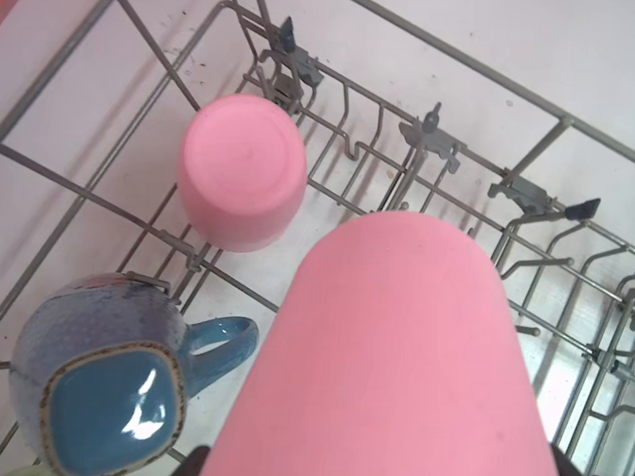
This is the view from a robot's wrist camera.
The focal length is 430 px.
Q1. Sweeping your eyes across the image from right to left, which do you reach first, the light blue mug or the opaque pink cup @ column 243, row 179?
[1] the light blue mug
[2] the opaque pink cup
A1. 2

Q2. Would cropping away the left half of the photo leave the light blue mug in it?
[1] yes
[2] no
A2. 2

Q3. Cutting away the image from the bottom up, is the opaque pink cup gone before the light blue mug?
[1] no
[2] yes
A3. 1

